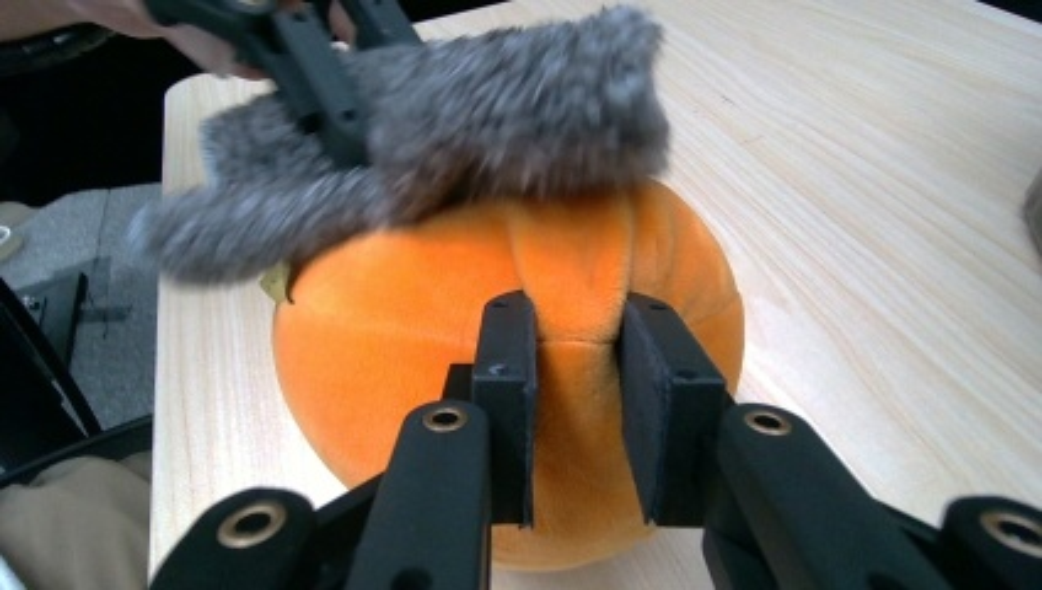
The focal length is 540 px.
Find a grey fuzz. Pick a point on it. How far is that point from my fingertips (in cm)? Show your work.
Where the fingertips would meet: at (563, 326), depth: about 11.2 cm
Grey fuzz: at (512, 114), depth: about 10.6 cm
Ahead = object depth - fingertip depth = 10.6 - 11.2 = -0.6 cm
Right of the fingertips: about -1.0 cm
Down from the fingertips: about -4.2 cm
Distance = sqrt(ahead^2 + right^2 + down^2) = sqrt((-0.6)^2 + (-1.0)^2 + (-4.2)^2) = 4.4 cm
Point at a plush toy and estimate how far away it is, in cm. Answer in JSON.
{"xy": [505, 200], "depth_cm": 10.9}
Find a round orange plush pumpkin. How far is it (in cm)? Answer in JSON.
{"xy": [377, 325], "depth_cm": 9.8}
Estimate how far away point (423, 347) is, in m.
0.096
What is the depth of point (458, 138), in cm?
10.9
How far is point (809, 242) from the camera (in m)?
0.255
